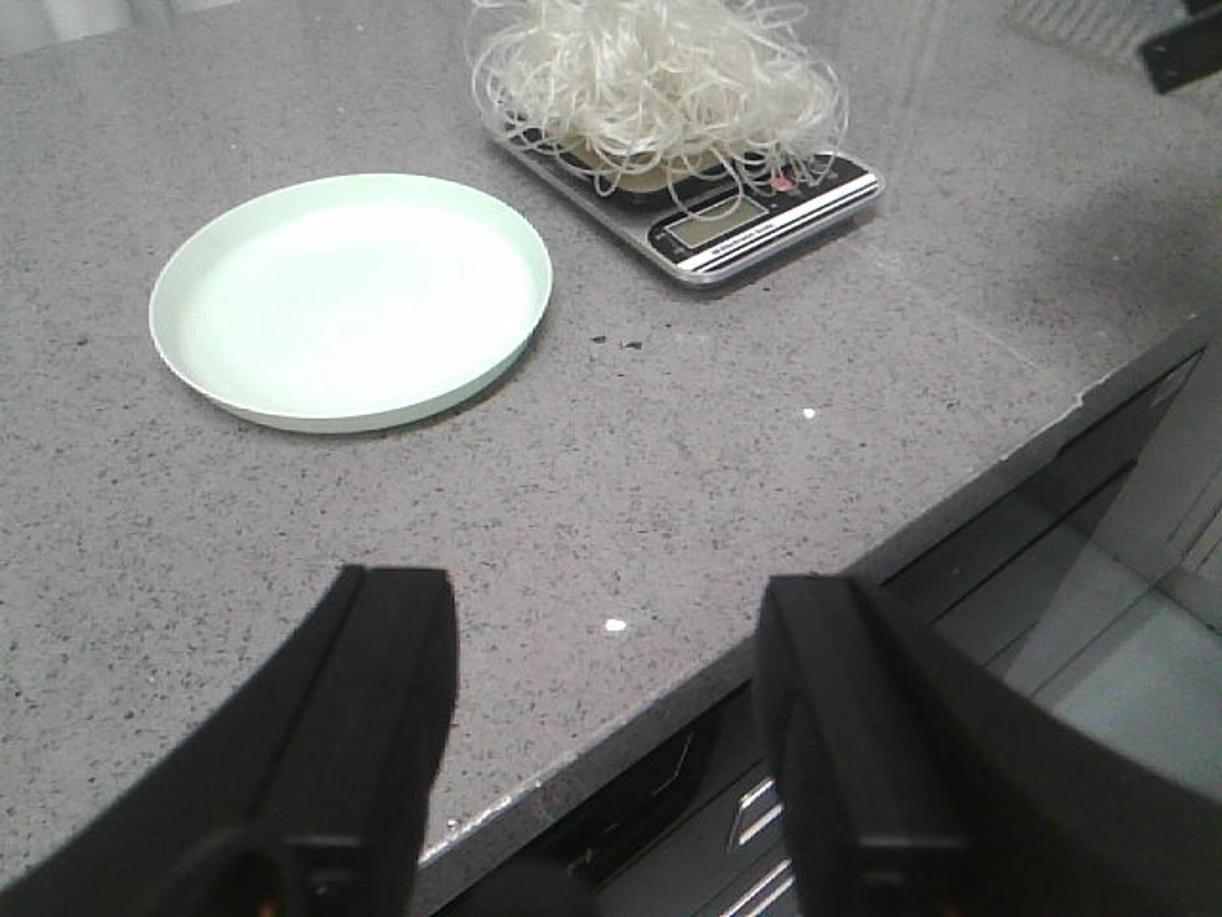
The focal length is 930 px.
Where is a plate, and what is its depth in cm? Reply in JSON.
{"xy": [346, 304], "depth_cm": 45.6}
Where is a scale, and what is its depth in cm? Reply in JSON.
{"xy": [728, 228], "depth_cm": 47.7}
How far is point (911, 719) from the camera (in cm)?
8.8
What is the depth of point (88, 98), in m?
0.61
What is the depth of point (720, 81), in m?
0.46
